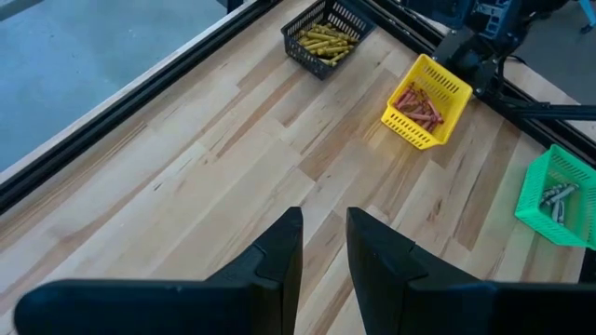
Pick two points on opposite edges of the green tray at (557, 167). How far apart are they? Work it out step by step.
Physical size ≈ 16.4 cm
Edge pixels: (553, 242), (565, 151)
Size in the image = sqrt((565 - 553)^2 + (242 - 151)^2) = 92 px
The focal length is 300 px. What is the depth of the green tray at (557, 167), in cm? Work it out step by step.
Depth = focal length * physical size / size in the image = 300 * 16.4 / 92 = 53.5 cm
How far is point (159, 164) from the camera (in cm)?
42.5
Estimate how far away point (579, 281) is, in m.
0.502
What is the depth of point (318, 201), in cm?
45.6
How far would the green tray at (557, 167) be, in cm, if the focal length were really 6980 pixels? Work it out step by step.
Depth = focal length * physical size / size in the image = 6980 * 16.4 / 92 = 1244.3 cm
